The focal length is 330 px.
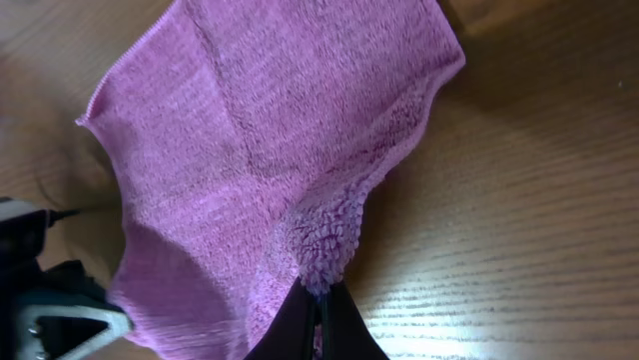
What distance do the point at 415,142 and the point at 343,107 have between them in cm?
4.7

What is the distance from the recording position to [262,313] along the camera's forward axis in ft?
0.68

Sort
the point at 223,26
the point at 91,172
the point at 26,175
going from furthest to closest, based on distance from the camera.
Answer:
the point at 26,175, the point at 91,172, the point at 223,26

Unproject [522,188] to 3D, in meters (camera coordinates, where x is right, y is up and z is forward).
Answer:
(0.095, -0.005, 0.149)

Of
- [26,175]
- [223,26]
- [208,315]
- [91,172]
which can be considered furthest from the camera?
[26,175]

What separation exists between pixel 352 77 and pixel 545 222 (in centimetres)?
11.7

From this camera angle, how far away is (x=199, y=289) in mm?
247

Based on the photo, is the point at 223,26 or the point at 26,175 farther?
the point at 26,175

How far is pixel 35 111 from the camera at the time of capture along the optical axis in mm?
359

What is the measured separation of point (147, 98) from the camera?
0.852 feet

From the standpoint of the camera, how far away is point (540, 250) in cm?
14.8

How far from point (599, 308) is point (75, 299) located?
322mm

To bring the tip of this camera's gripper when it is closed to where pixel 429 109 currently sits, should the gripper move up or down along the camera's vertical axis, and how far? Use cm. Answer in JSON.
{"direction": "up", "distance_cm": 6.9}

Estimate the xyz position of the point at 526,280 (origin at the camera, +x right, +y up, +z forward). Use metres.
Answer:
(0.100, -0.048, 0.152)

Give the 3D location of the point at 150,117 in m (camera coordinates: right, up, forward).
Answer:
(-0.136, 0.050, 0.263)

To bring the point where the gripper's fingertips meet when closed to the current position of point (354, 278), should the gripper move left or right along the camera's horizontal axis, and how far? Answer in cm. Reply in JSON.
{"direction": "right", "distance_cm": 2.3}

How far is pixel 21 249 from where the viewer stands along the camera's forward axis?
0.772 ft

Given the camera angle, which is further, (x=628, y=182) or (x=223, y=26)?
(x=223, y=26)

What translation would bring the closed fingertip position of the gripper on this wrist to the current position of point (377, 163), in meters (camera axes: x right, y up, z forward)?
(0.031, 0.042, 0.070)

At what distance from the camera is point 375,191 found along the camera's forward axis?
0.18 metres

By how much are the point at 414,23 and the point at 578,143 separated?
0.300ft

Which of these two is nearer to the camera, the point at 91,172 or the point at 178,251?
the point at 178,251

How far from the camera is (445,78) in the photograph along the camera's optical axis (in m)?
0.16

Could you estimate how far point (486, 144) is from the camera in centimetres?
15.4

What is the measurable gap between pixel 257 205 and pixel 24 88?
1.150ft

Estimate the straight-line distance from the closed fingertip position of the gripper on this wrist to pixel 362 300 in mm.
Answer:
110

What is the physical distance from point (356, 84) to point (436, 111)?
45 mm
